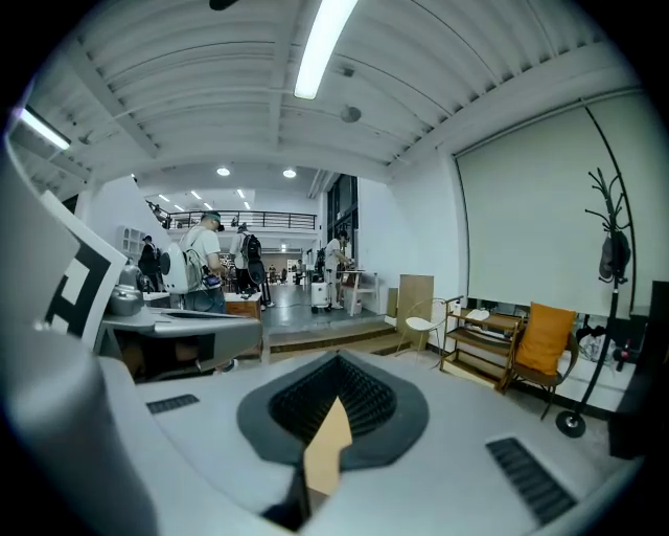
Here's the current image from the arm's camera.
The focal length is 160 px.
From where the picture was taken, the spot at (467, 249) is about 5.1 feet away.
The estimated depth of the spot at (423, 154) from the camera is 5.9 feet.
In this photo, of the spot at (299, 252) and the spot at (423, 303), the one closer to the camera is the spot at (423, 303).
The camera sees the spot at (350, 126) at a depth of 5.3 feet.
